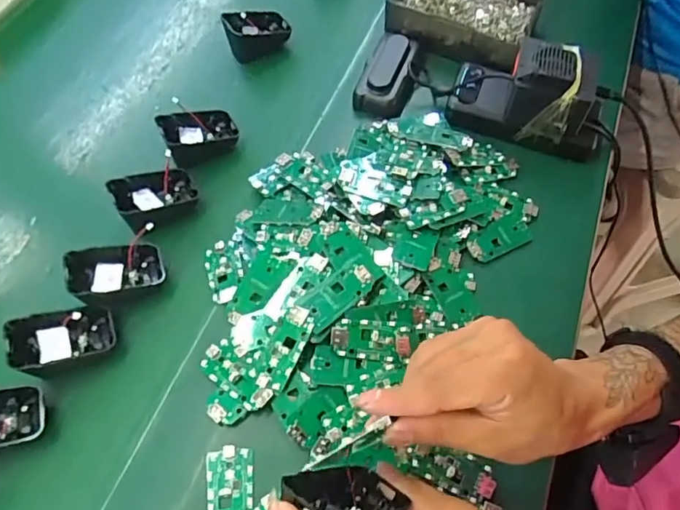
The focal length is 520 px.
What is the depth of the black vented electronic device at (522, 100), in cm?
50.2
